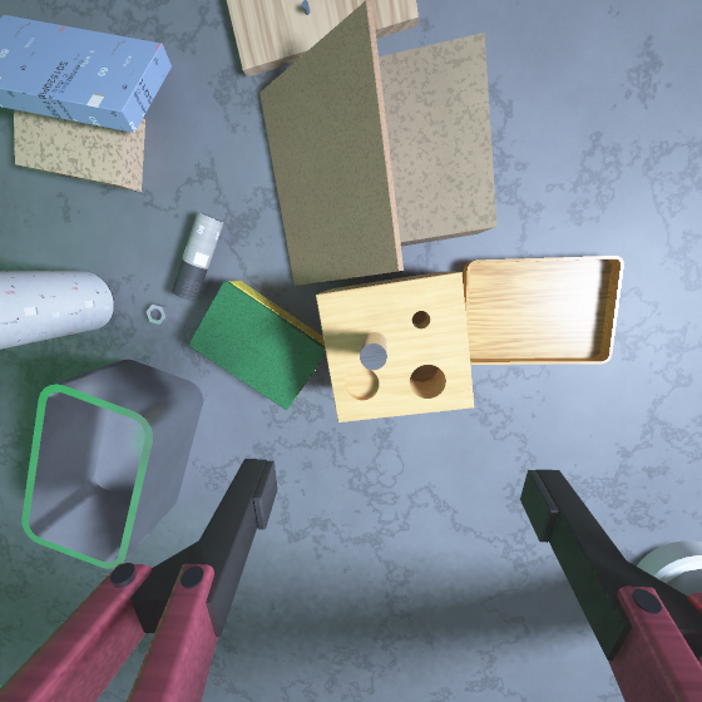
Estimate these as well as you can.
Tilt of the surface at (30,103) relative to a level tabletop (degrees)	58
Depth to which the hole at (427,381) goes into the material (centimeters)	3.8
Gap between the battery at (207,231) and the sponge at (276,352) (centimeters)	1.9
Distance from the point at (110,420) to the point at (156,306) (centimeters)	12.7
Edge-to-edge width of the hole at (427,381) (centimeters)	2.4
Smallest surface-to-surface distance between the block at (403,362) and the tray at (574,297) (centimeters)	0.7
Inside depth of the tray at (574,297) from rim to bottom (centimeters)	1.2
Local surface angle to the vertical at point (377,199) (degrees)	52
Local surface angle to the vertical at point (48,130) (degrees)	90
